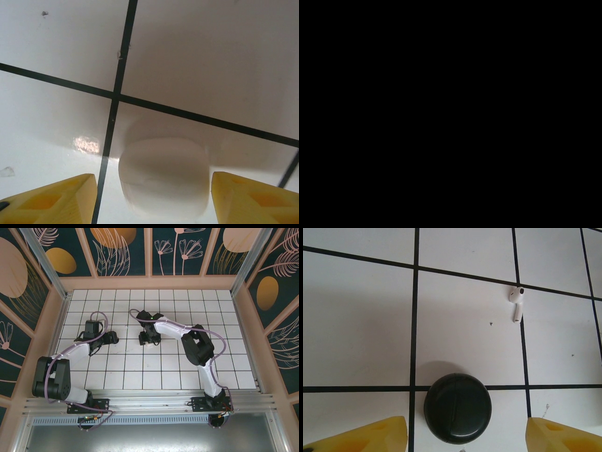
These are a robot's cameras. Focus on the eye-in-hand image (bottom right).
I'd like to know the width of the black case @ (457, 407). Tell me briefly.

Roughly 0.049 m.

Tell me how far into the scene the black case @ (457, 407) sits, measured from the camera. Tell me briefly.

Close to 0.141 m.

